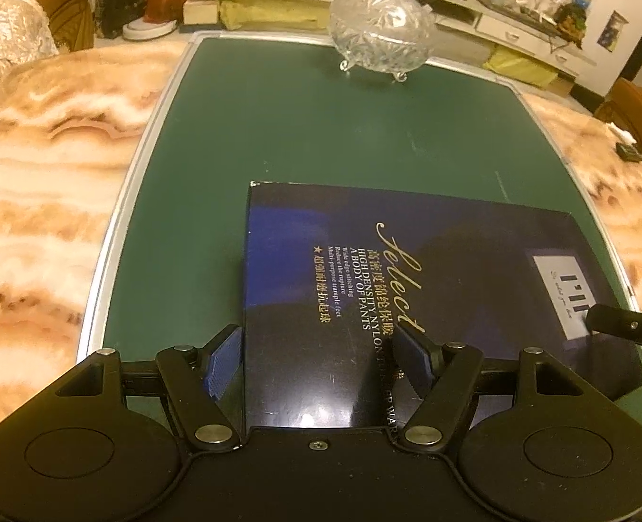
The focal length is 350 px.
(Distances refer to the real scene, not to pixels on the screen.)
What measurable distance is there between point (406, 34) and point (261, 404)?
0.425 metres

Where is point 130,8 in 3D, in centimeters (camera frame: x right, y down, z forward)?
(-91.8, -120.5, 120.3)

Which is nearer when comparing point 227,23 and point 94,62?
point 94,62

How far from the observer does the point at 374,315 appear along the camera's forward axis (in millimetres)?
154

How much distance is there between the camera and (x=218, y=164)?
0.306 m

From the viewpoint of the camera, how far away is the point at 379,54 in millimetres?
383

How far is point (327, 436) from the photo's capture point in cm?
6.0

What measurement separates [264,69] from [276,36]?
0.372 feet

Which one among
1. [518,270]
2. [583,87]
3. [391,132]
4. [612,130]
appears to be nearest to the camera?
[518,270]

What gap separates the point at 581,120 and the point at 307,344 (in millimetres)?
808

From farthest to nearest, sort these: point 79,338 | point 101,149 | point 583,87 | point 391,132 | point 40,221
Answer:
point 583,87
point 391,132
point 101,149
point 40,221
point 79,338

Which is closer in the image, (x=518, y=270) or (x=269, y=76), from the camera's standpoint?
(x=518, y=270)

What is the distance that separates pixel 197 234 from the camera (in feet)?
0.868

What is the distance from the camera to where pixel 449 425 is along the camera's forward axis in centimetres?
6.1

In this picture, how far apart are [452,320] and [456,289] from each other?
19 mm

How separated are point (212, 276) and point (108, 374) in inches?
7.00

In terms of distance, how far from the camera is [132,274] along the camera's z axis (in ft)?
0.779

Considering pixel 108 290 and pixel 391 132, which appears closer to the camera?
pixel 108 290

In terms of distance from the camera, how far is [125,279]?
234 millimetres

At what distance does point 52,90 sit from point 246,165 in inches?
13.85

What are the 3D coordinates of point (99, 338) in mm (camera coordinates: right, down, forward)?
(-152, 55, 207)

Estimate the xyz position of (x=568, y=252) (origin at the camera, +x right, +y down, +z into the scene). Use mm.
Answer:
(168, -4, 199)

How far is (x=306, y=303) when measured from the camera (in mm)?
152
